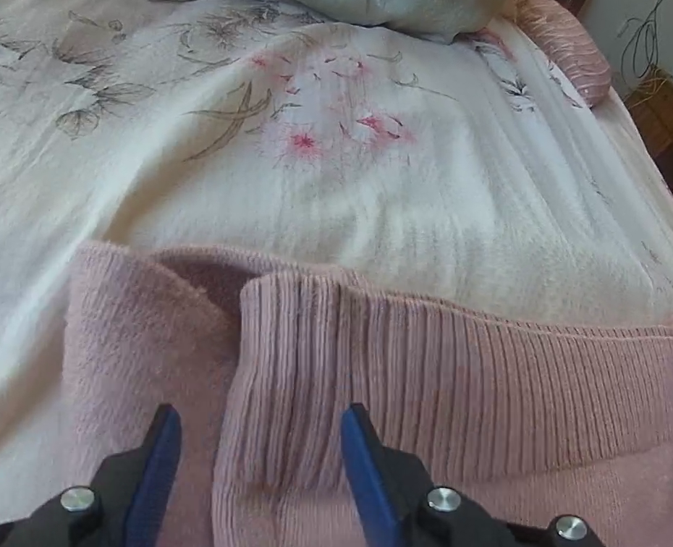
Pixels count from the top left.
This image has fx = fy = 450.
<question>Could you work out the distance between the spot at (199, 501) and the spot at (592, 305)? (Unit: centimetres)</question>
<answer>around 29.5 cm</answer>
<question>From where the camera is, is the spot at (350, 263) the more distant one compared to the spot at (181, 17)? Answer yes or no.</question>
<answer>no</answer>
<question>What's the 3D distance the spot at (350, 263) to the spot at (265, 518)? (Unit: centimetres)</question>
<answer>around 13.4 cm</answer>
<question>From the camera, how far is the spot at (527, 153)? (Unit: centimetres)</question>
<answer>around 41.3 cm</answer>
